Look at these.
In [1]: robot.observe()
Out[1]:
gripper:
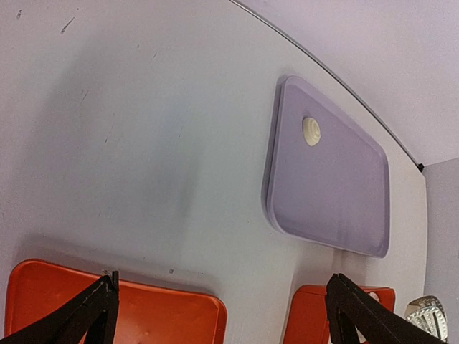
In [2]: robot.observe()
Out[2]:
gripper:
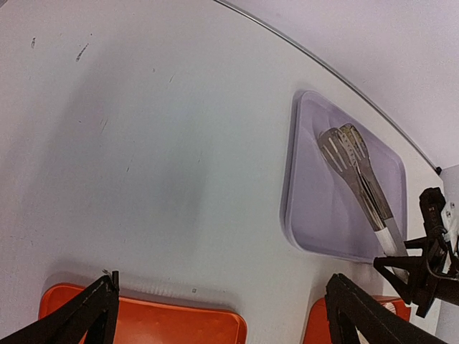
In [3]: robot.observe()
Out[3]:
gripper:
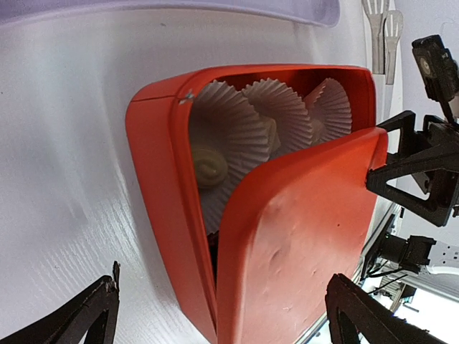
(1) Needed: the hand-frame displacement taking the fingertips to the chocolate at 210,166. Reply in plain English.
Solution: The chocolate at 210,166 is 7 millimeters left, 30 millimeters up and 63 millimeters forward.
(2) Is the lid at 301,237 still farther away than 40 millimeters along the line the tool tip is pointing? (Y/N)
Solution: N
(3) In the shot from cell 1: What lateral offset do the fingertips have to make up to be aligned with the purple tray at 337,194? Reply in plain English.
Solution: Estimate: 165 millimeters right.
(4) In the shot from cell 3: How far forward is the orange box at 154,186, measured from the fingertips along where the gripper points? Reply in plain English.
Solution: Close to 32 millimeters.
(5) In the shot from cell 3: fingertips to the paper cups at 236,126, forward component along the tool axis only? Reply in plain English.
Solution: Approximately 70 millimeters.
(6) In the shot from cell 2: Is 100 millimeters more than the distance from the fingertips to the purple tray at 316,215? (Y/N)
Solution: N
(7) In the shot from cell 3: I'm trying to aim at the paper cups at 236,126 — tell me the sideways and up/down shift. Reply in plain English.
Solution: It needs 8 millimeters right and 51 millimeters up.
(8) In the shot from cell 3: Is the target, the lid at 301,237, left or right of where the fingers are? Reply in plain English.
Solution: Right, I think.
